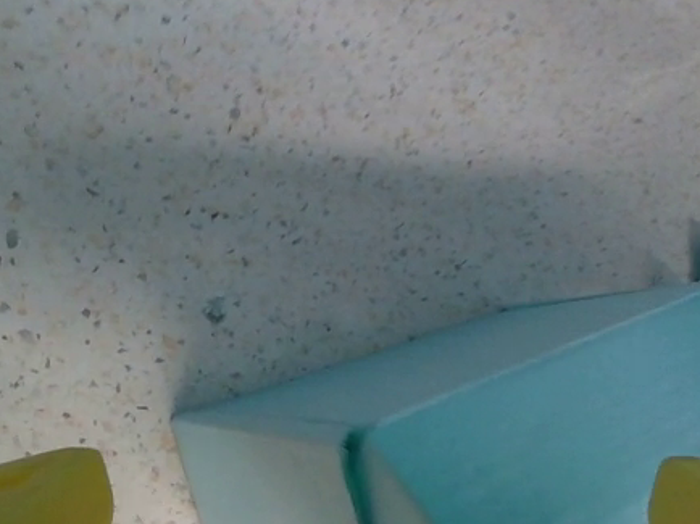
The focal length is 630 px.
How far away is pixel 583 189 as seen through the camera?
0.33 m

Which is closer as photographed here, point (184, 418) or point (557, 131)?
point (184, 418)

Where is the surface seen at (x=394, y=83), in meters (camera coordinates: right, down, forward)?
(0.019, -0.077, 0.270)

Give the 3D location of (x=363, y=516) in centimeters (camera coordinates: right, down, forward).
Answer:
(0.3, 4.8, 11.9)

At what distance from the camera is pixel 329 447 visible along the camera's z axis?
0.394 ft

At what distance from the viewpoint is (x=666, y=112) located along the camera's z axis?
38.6 centimetres

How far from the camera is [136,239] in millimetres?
202

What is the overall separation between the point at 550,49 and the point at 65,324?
27.5cm

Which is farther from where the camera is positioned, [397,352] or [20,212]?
[397,352]

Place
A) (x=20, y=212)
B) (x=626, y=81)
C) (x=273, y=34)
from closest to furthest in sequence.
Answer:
1. (x=20, y=212)
2. (x=273, y=34)
3. (x=626, y=81)

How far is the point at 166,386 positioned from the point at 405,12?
0.19 meters

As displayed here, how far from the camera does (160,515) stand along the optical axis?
0.19 m

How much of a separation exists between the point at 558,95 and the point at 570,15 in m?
0.06

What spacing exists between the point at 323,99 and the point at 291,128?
21mm

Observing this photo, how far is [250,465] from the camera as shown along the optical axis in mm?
153

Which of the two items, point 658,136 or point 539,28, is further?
point 658,136

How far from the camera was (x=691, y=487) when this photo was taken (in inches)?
3.17

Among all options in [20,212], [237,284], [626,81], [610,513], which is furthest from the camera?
[626,81]

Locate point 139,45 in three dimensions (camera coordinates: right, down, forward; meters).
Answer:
(-0.071, -0.073, 0.213)

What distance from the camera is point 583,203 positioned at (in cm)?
32.6

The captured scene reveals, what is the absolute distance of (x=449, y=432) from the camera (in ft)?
0.39

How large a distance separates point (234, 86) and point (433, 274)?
0.11 m

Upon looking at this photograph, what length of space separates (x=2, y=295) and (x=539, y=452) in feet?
0.49
